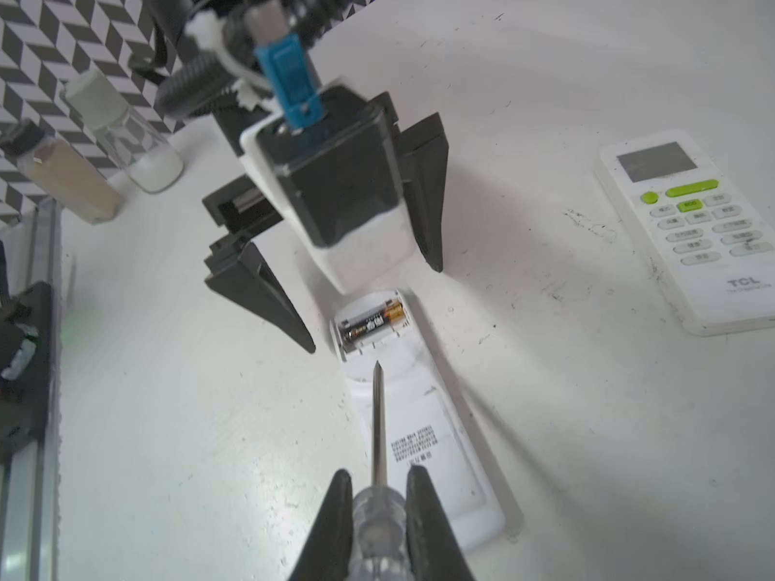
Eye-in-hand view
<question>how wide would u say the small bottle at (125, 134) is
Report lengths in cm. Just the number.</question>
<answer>5.6</answer>
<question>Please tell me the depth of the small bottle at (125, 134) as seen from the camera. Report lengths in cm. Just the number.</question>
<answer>37.0</answer>
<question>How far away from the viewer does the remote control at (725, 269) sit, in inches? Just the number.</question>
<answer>6.8</answer>
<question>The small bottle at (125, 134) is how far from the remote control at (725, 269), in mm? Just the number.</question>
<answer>538</answer>
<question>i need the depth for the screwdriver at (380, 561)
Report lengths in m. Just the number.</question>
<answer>0.067</answer>
